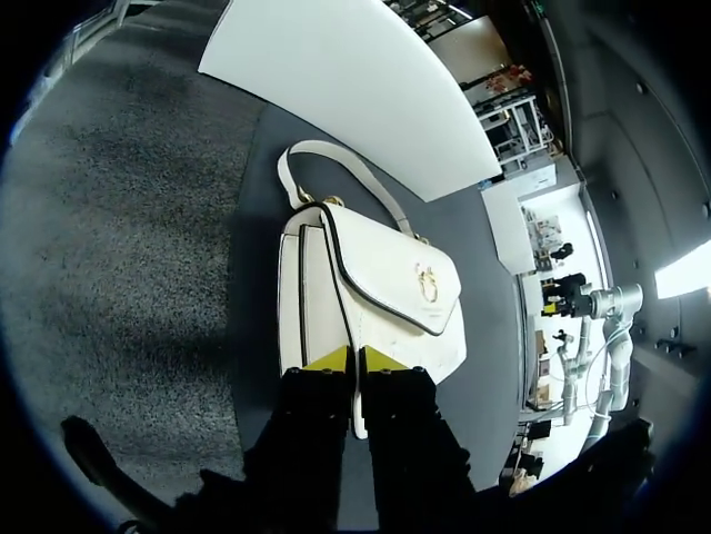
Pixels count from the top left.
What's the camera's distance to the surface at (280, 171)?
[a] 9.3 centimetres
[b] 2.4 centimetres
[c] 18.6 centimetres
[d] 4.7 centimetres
[c]
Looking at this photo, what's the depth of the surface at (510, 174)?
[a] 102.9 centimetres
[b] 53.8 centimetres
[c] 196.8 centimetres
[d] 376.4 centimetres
[d]
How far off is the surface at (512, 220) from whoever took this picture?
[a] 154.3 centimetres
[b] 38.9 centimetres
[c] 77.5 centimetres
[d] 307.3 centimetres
[c]
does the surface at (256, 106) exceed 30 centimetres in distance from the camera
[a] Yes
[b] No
[b]
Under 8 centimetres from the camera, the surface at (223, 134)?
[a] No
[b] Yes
[a]
